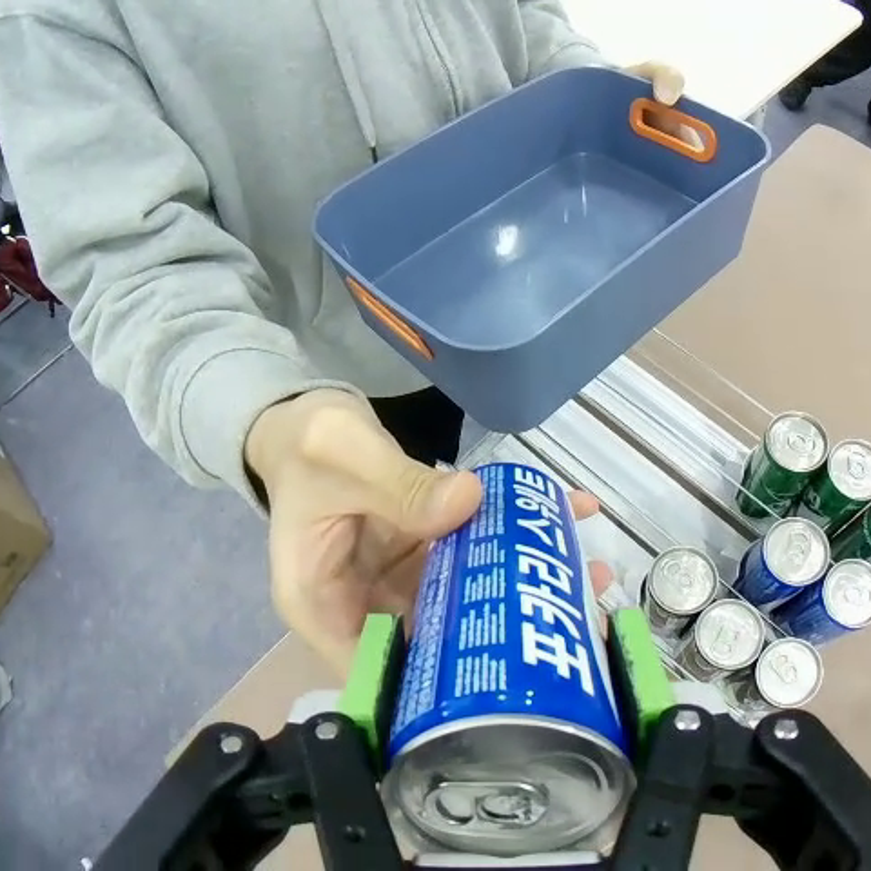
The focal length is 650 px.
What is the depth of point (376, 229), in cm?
43.8
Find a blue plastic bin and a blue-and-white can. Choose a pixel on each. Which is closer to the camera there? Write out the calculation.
Blue plastic bin: pixel (512, 249), depth: about 48.3 cm
Blue-and-white can: pixel (508, 743), depth: about 10.2 cm
Compare the depths: 10.2 < 48.3
Closer to the camera: blue-and-white can
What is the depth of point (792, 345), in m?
0.666
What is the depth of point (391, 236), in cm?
45.3
